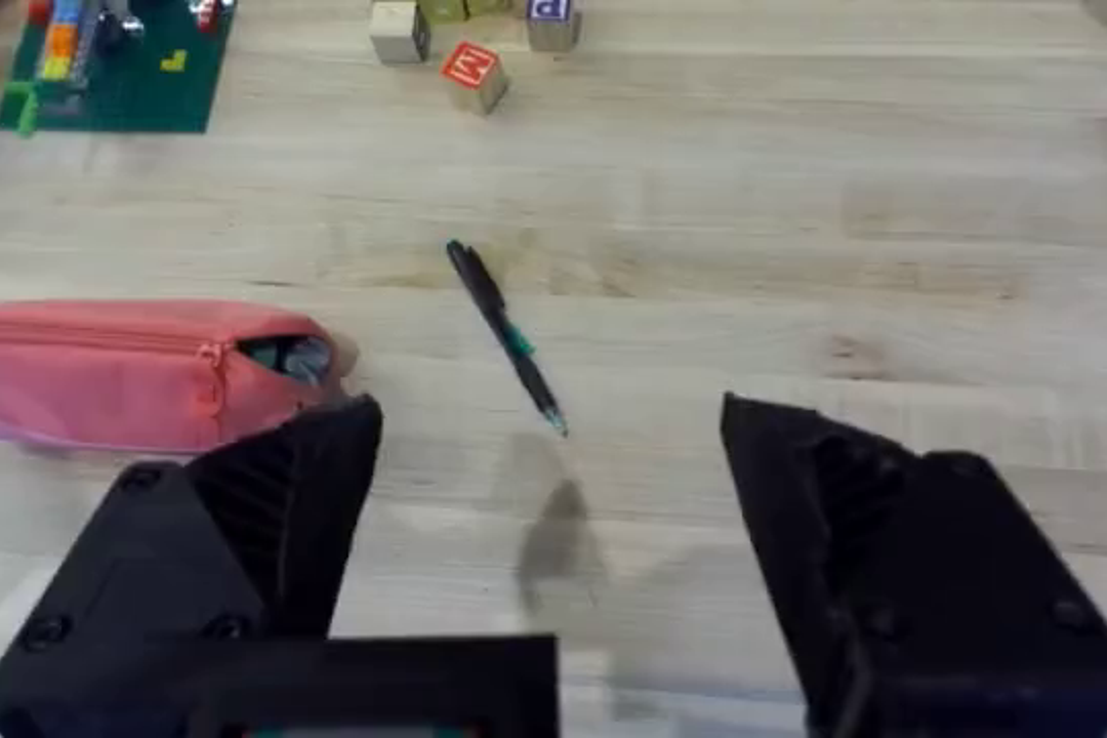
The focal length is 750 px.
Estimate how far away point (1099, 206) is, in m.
0.458
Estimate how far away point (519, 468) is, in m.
0.443
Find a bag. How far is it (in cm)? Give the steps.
Location: (78, 372)
Opposite edges: (119, 302), (119, 447)
Size in the image = 447 - 302 = 145 px
Actual size ≈ 8.4 cm
Depth = focal length × actual size / size in the image = 750 × 8.4 / 145 = 43.4 cm
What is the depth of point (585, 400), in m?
0.451
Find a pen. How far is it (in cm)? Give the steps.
Location: (466, 263)
Opposite edges: (453, 239), (567, 432)
Size in the image = √((567 - 453)² + (432 - 239)²) = 224 px
Actual size ≈ 14.2 cm
Depth = focal length × actual size / size in the image = 750 × 14.2 / 224 = 47.5 cm
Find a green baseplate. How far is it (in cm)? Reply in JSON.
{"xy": [138, 99], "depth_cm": 54.1}
